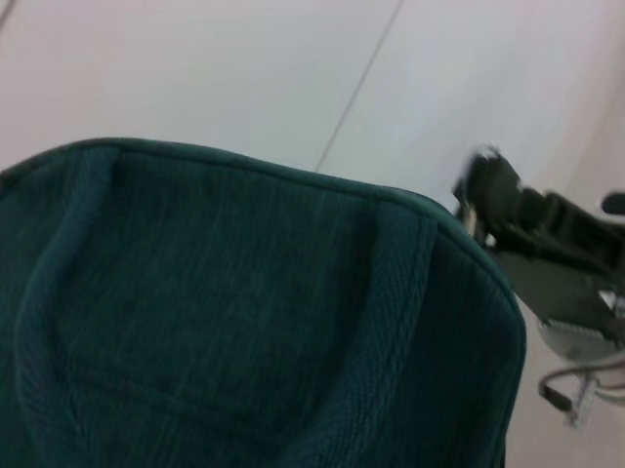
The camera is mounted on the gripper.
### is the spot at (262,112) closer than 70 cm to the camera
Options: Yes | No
Yes

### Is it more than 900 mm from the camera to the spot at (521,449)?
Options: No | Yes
Yes

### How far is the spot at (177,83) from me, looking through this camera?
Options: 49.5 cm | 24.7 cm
49.5 cm

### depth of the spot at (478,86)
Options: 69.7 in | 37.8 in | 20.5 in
37.8 in

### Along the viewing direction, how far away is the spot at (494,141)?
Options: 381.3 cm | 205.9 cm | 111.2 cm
111.2 cm

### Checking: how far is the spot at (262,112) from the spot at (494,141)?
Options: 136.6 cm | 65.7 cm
65.7 cm

